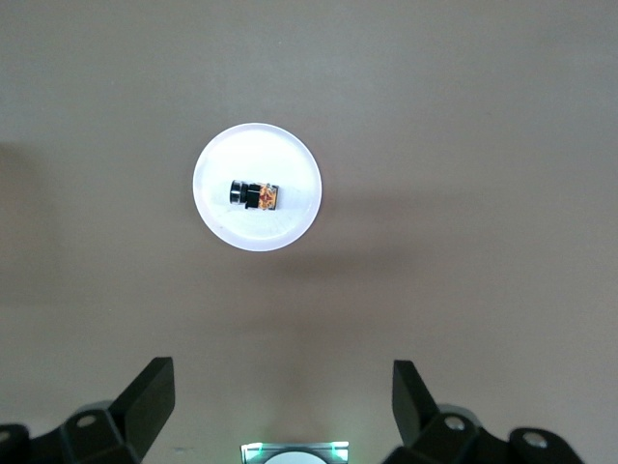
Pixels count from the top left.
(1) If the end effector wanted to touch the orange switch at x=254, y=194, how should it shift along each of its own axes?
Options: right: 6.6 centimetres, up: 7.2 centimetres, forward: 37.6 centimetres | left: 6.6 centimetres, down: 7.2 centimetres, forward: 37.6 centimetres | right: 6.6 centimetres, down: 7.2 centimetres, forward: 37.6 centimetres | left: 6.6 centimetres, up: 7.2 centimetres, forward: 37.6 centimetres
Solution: left: 6.6 centimetres, up: 7.2 centimetres, forward: 37.6 centimetres
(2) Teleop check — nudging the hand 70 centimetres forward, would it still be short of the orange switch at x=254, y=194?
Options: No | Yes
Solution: No
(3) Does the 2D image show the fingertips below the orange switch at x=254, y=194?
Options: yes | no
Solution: yes
